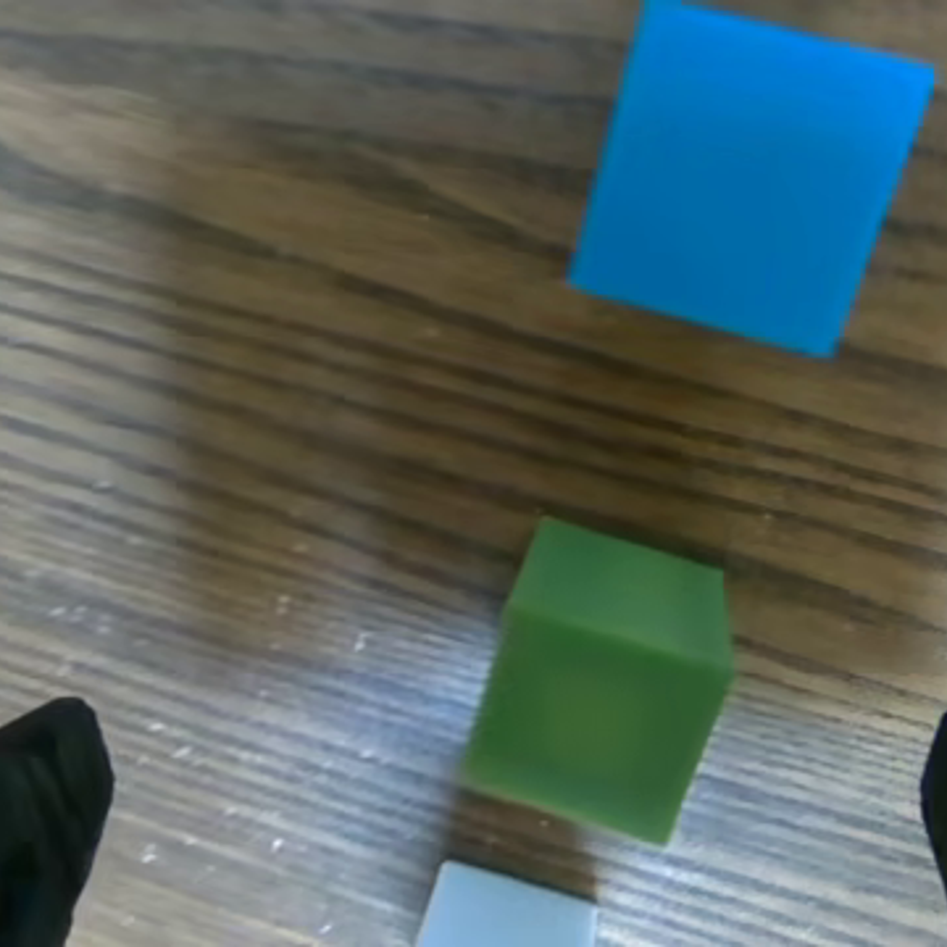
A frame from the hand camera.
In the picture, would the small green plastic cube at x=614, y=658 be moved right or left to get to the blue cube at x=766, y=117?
right

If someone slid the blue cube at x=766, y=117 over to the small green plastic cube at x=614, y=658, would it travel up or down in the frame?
down

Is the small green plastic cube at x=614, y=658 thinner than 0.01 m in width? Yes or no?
no

